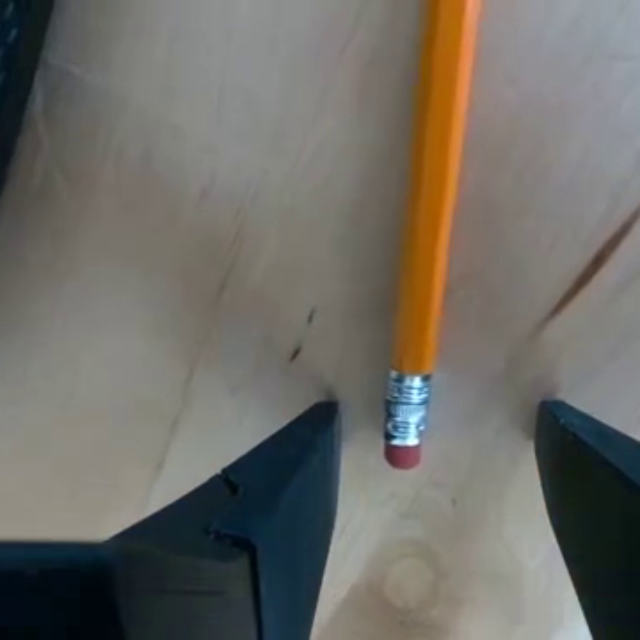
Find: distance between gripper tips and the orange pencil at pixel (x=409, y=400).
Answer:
11 millimetres
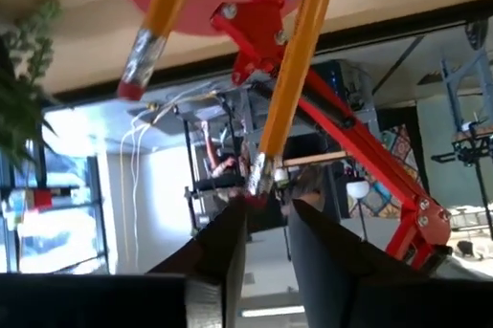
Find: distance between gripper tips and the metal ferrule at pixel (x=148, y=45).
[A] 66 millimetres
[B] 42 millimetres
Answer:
A
